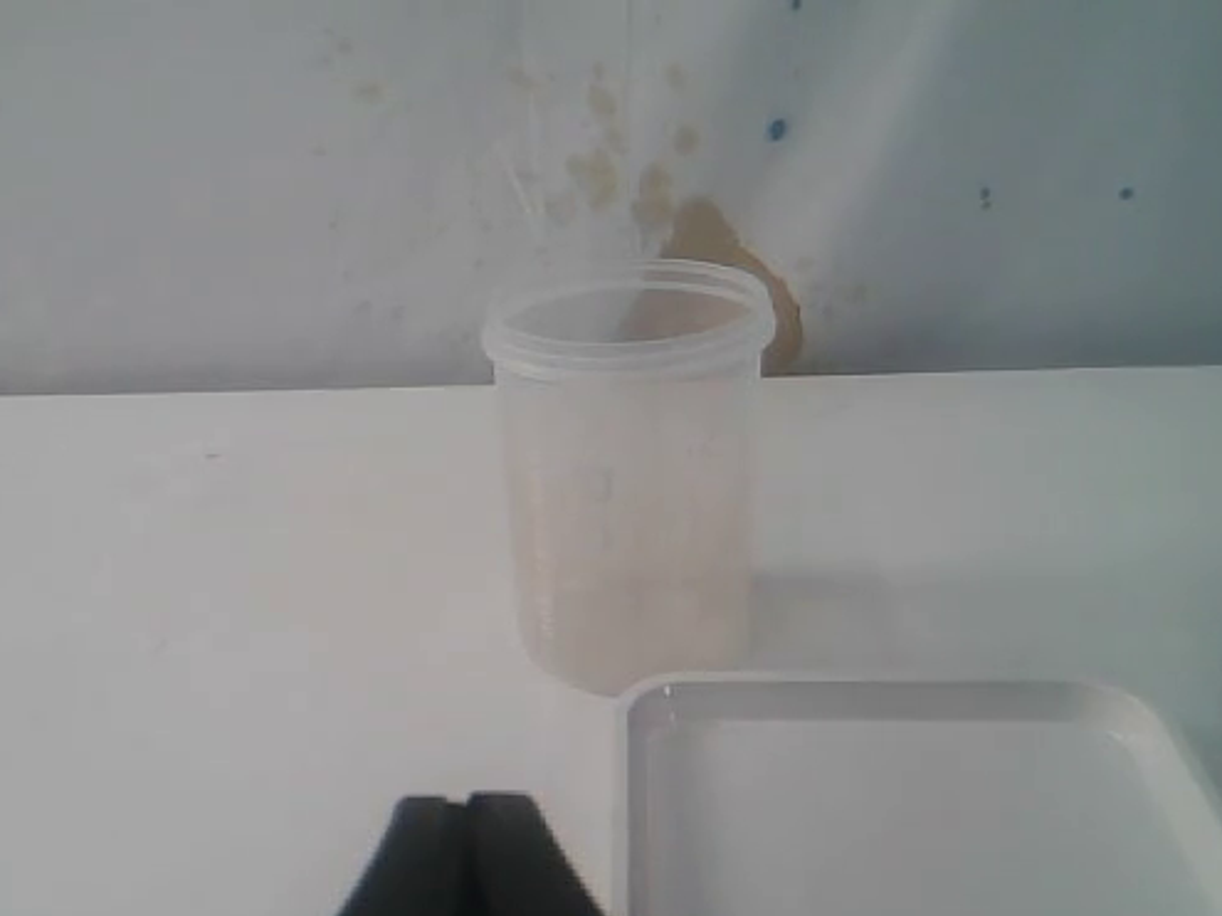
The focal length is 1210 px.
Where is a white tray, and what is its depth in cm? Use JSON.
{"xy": [944, 902], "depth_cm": 35.1}
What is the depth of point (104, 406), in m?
0.751
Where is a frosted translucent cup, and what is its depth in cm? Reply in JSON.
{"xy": [625, 359], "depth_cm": 37.1}
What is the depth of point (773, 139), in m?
0.647
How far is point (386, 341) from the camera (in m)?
0.738
